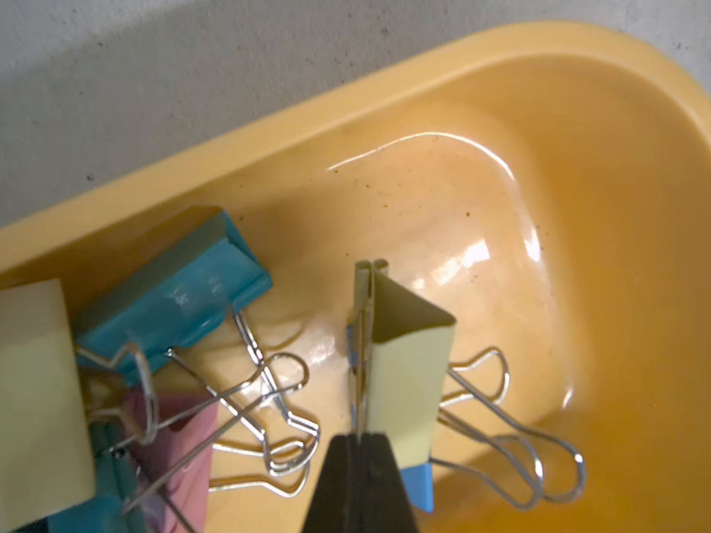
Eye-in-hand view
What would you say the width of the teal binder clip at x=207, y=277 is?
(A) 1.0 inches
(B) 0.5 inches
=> (A) 1.0 inches
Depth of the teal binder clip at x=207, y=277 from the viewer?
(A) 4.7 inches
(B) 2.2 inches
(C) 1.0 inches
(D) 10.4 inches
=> (A) 4.7 inches
